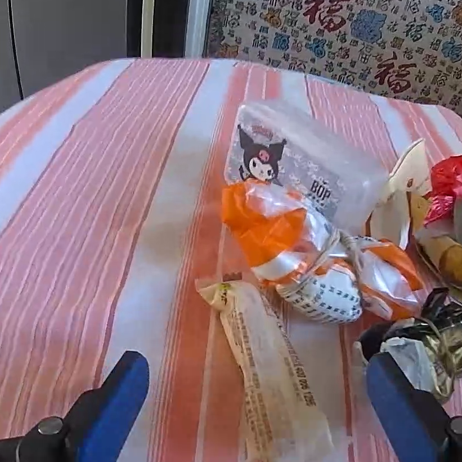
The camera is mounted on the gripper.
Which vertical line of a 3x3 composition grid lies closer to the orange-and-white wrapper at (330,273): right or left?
right
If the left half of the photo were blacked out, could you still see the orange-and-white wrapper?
yes
